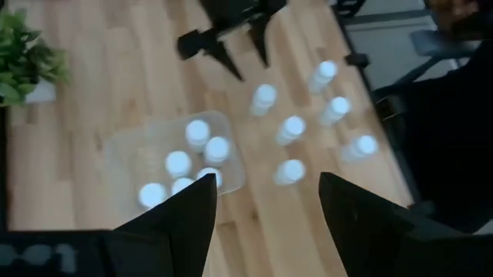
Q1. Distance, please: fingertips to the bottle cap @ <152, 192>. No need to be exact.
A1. Roughly 0.31 m

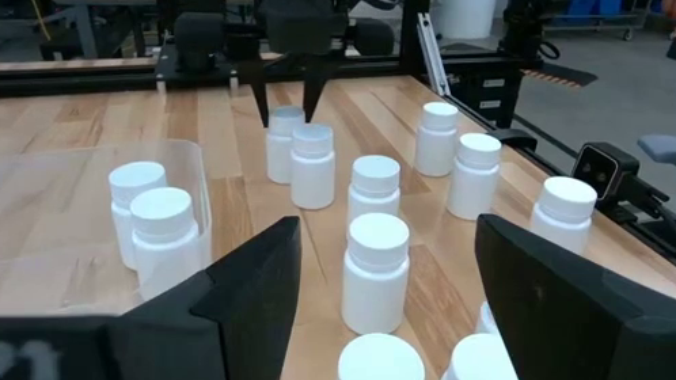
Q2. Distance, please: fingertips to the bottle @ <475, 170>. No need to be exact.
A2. Roughly 0.28 m

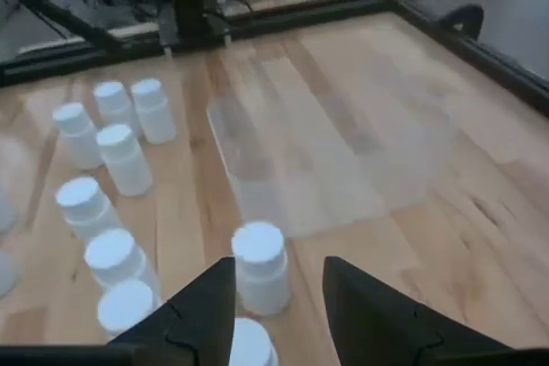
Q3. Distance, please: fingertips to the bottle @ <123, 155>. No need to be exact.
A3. Roughly 0.29 m

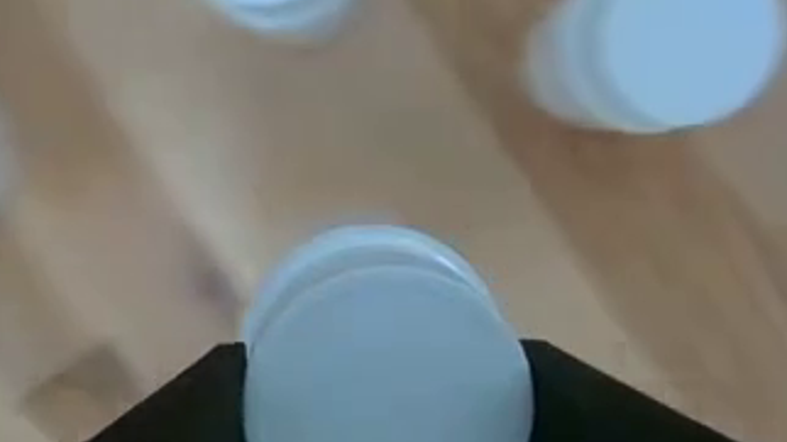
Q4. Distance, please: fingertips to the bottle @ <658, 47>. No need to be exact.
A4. Roughly 0.09 m

